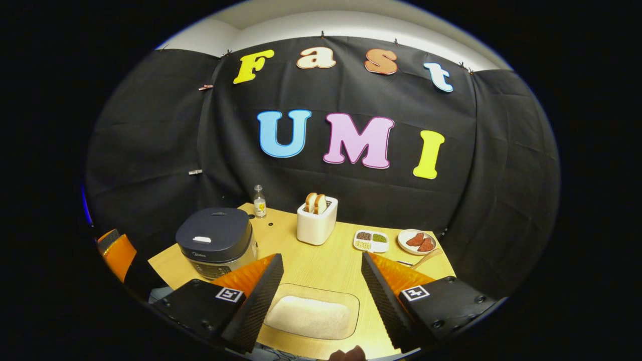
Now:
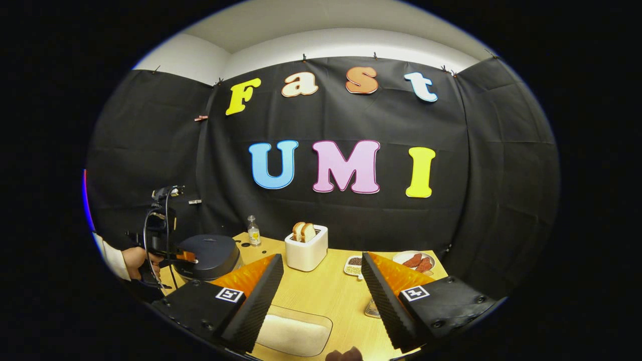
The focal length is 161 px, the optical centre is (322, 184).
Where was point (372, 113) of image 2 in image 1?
[389, 92]
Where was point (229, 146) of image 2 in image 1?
[235, 113]
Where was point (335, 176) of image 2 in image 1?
[347, 148]
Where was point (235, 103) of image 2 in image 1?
[245, 72]
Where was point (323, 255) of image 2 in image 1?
[332, 228]
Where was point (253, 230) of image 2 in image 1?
[259, 201]
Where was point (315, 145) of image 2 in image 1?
[329, 116]
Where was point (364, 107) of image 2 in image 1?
[381, 86]
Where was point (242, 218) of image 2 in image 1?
[245, 188]
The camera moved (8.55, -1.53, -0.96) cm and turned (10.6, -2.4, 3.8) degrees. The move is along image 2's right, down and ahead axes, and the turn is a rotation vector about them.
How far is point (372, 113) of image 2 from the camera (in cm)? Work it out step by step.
Same point in image 1: (389, 92)
Lens distortion: too large to triangulate
Estimated depth: about 77.7 cm
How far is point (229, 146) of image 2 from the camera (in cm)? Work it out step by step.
Same point in image 1: (235, 113)
Lens distortion: too large to triangulate
Estimated depth: about 91.3 cm
